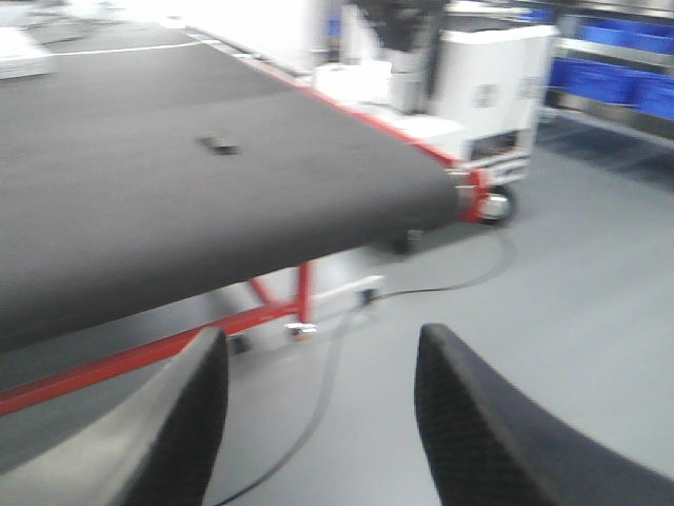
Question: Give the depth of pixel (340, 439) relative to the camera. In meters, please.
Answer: ~1.361 meters.

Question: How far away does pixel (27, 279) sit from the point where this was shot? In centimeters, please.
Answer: ~58.2 centimeters.

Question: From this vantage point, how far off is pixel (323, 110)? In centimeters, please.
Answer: ~117.5 centimeters.

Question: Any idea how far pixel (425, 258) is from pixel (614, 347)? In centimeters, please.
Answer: ~75.0 centimeters.

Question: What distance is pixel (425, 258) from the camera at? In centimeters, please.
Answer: ~217.6 centimeters.

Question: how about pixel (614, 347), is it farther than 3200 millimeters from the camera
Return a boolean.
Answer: False

